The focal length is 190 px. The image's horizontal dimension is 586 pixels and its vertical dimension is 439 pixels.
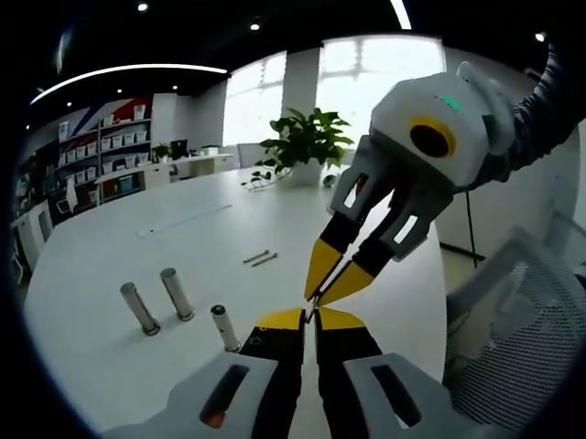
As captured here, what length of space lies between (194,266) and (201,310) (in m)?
0.10

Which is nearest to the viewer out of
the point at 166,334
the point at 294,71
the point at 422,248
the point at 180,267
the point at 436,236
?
the point at 166,334

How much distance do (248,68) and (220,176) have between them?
154.46 inches

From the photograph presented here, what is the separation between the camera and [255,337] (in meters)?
0.07

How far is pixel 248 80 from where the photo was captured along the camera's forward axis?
10.667 ft

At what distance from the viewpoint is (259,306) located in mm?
218

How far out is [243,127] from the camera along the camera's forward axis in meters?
3.64

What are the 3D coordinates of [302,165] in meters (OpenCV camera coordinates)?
(-0.009, -0.251, 0.818)

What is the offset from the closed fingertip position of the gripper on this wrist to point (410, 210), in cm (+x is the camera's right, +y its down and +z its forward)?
(7.1, -6.8, 0.6)

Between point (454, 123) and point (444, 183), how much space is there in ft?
0.15

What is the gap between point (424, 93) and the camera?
65mm

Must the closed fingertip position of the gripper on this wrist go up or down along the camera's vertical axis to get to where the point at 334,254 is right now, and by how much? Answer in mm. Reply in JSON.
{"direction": "up", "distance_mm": 37}

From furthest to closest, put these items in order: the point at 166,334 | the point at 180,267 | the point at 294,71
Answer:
the point at 294,71 → the point at 180,267 → the point at 166,334

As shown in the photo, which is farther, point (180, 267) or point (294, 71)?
point (294, 71)

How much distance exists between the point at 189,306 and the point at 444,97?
28.5 cm

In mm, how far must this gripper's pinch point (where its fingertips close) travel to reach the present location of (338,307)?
124

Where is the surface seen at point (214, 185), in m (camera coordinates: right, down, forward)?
(-0.418, -0.179, 0.821)

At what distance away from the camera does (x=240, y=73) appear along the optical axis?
10.920ft

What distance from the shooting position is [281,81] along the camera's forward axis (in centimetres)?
283.7

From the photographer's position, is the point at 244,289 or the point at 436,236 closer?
the point at 244,289

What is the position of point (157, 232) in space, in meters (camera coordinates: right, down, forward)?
(-0.347, 0.021, 0.363)

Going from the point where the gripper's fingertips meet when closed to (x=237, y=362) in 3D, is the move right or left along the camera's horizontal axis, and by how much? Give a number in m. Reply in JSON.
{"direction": "left", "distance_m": 0.027}

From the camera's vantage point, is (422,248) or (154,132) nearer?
(422,248)

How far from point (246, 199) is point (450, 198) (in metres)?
0.60

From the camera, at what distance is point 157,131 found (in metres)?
3.54

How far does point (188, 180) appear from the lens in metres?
0.93

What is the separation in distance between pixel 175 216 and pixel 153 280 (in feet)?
0.94
